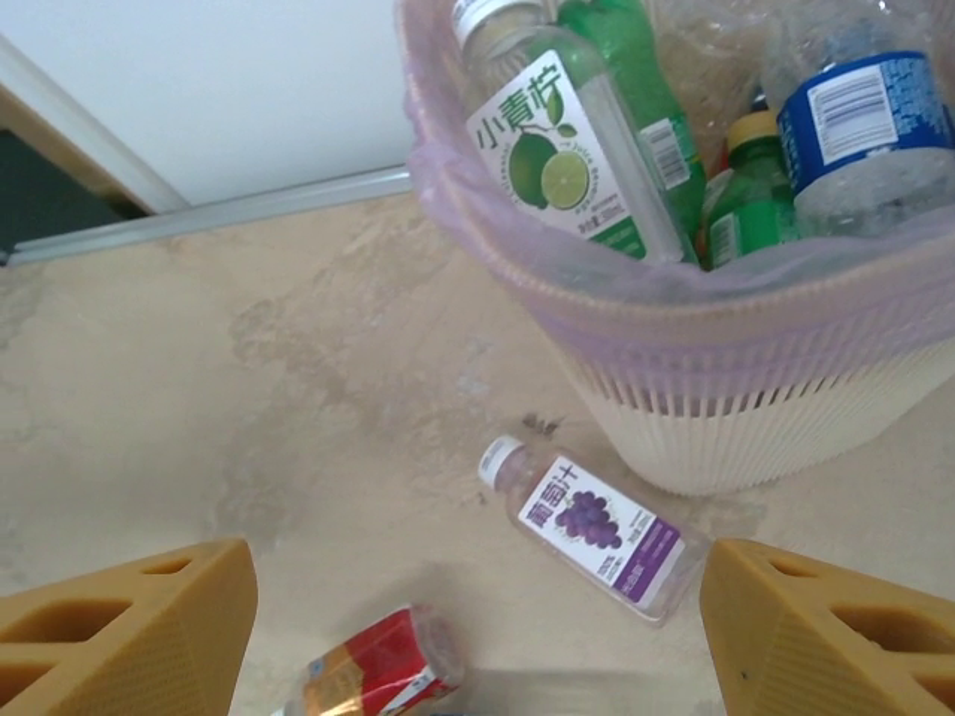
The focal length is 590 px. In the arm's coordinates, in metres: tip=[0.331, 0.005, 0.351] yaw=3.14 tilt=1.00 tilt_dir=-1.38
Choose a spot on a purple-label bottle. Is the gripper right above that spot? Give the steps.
Purple-label bottle: at (605, 525)
Spot straight below the gripper: (633, 650)
Offset right in the image ≈ -0.006 m
Offset up in the image ≈ 0.071 m
Image right, in the arm's axes = (cos(yaw), sin(yaw)) = (cos(3.14), sin(3.14)) = (-1.000, 0.002)
Image up, in the arm's axes = (-sin(yaw), cos(yaw)) = (-0.002, -1.000)
Move = offset right × image right + offset up × image up = -0.006 × (-1.000, 0.002) + 0.071 × (-0.002, -1.000) = (0.006, -0.071) m
Target = tip + move = (0.331, 0.005) + (0.006, -0.071) = (0.337, -0.066) m
Distance to move = √(0.006² + (-0.071)²) = 0.071 m
Lined up (within 0.02 m)? 0.071 ≥ 0.02, so no
